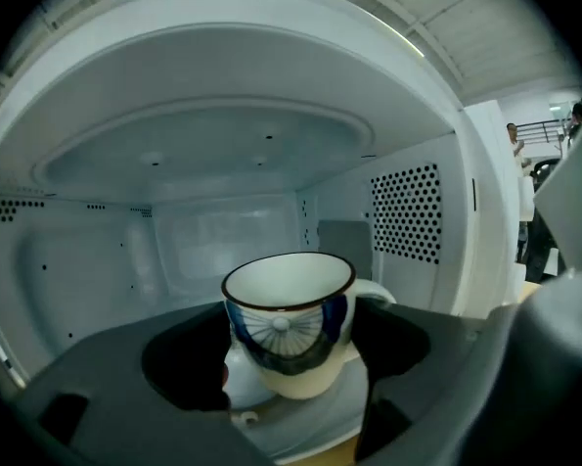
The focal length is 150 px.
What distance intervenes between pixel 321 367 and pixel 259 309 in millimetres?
57

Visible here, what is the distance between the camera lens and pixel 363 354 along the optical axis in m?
0.078

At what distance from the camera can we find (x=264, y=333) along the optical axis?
0.066m

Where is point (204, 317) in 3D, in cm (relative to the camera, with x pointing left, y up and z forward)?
(4.7, -4.7, 6.8)

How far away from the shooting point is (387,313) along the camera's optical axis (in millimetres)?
65

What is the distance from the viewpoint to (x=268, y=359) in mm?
70

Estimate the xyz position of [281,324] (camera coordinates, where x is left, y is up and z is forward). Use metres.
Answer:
(0.005, -0.045, 0.065)

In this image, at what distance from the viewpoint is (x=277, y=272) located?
0.112 metres

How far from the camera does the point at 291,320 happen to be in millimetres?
65

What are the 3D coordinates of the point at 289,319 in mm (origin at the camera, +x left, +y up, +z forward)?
(1, -42, 65)

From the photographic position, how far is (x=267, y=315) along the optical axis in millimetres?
66

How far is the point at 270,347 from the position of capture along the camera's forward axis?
67 millimetres

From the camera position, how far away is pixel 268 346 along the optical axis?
0.220 ft
